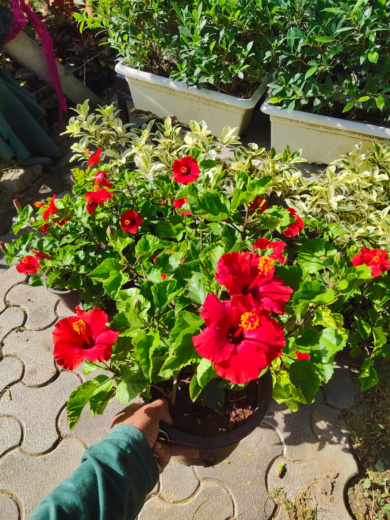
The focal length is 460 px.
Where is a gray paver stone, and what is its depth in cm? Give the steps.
Location: (294, 427)
Opposite edges: (284, 404), (297, 459)
Size in the image = sqrt((297 - 284)^2 + (459 - 404)^2) = 57 px
Actual size ≈ 14.9 cm
Distance = focal length * actual size / size in the image = 460 * 14.9 / 57 = 120.2 cm
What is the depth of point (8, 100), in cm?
174.2
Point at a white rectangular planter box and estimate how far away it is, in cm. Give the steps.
Location: (189, 101)
Opposite edges: (116, 72), (251, 115)
Size in the image = sqrt((251 - 116)^2 + (115 - 72)^2) = 142 px
Actual size ≈ 46.2 cm
Distance = focal length * actual size / size in the image = 460 * 46.2 / 142 = 149.7 cm
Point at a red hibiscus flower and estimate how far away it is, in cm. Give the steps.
Location: (238, 340)
Opposite edges: (200, 316), (272, 360)
Size in the image = sqrt((272 - 200)^2 + (360 - 316)^2) = 84 px
Actual size ≈ 12.6 cm
Distance = focal length * actual size / size in the image = 460 * 12.6 / 84 = 69.0 cm
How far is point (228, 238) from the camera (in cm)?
88.8
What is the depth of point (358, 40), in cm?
112.8
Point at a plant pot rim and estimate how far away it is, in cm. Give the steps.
Location: (193, 89)
Opposite edges: (115, 70), (258, 100)
Size in the image = sqrt((258 - 115)^2 + (100 - 70)^2) = 146 px
Actual size ≈ 45.5 cm
Distance = focal length * actual size / size in the image = 460 * 45.5 / 146 = 143.4 cm
